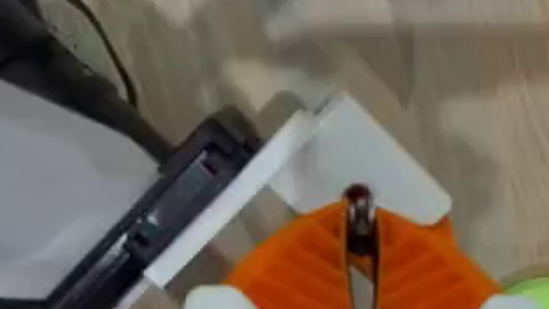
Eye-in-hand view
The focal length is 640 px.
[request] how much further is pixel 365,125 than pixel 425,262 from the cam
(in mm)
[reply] 63 mm
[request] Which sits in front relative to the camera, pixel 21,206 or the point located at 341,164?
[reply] Pixel 21,206
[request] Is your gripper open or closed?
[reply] The gripper looks nearly closed, with its fingers close together.
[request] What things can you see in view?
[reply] Orange gripper fingers, a white L-shaped piece, a black device, a cable, a wooden surface and part of a green object
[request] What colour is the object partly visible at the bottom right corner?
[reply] Bright green
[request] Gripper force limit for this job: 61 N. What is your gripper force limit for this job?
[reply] 61 N
